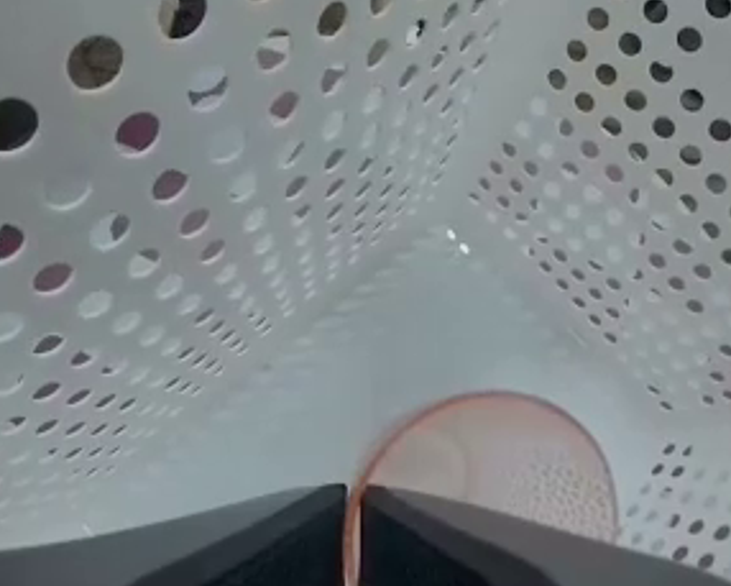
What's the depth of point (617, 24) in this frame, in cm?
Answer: Depth: 11 centimeters.
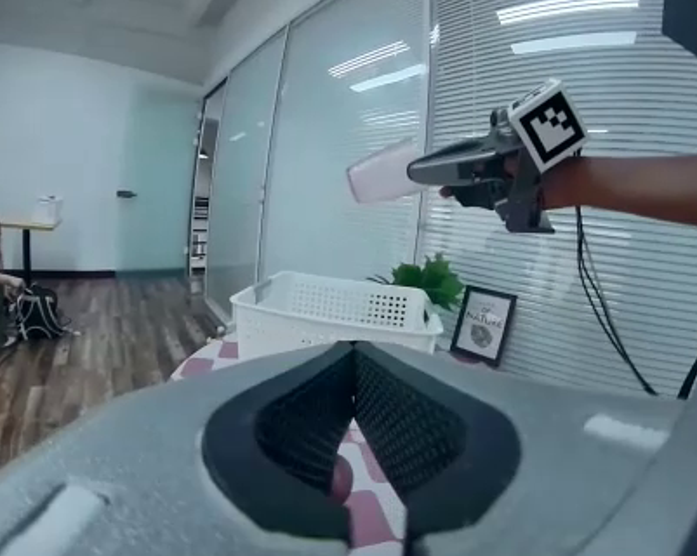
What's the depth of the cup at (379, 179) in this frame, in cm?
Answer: Depth: 32 centimeters.
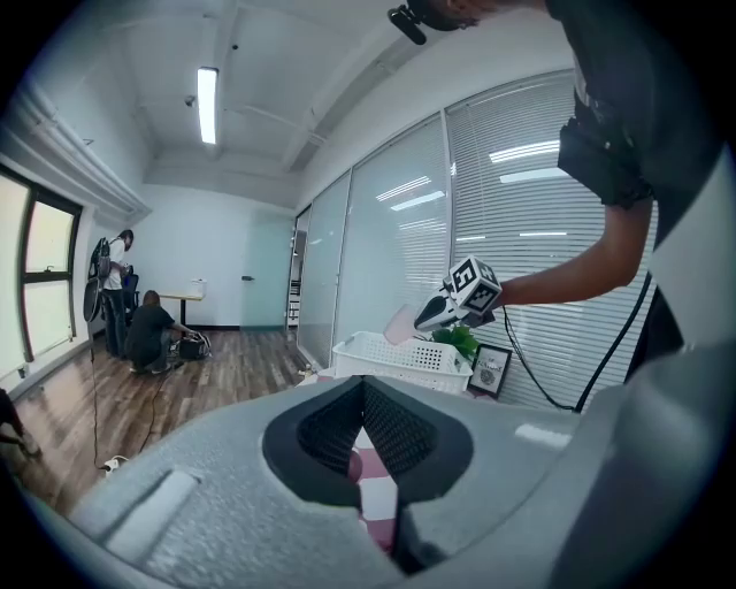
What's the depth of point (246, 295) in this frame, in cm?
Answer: Depth: 287 centimeters.
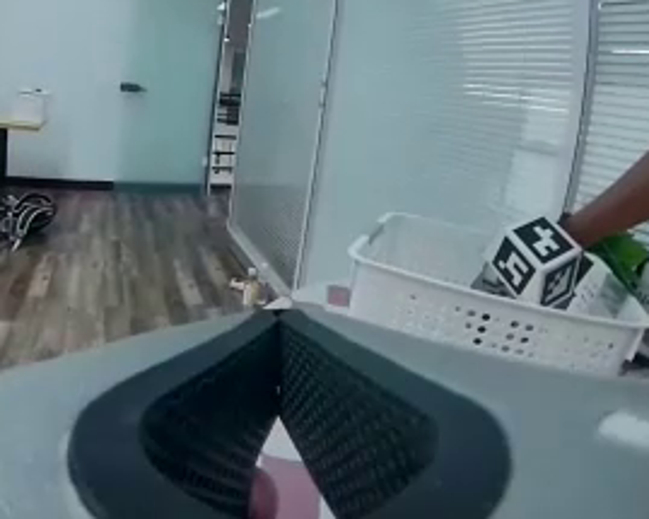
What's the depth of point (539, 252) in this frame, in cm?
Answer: Depth: 35 centimeters.
